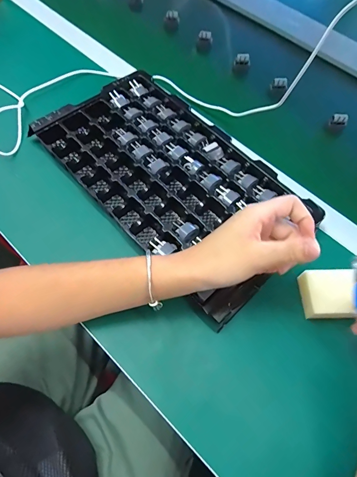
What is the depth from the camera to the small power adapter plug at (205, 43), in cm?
58.9
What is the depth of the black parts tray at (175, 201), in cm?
42.0
